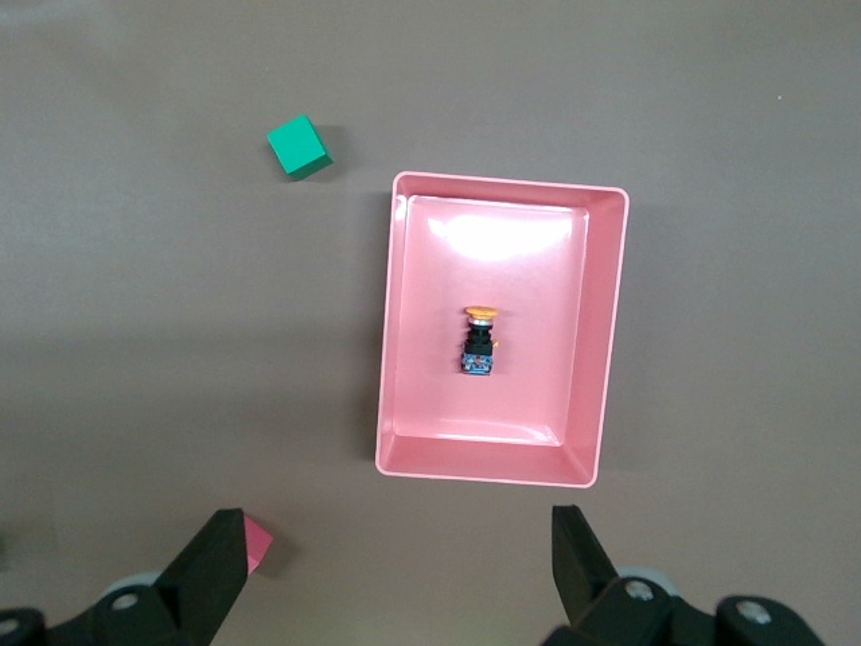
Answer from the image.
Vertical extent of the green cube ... 4.8 cm
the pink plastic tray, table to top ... 8.2 cm
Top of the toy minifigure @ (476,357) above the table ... 2.9 cm
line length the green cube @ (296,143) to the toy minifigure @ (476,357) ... 31.6 cm
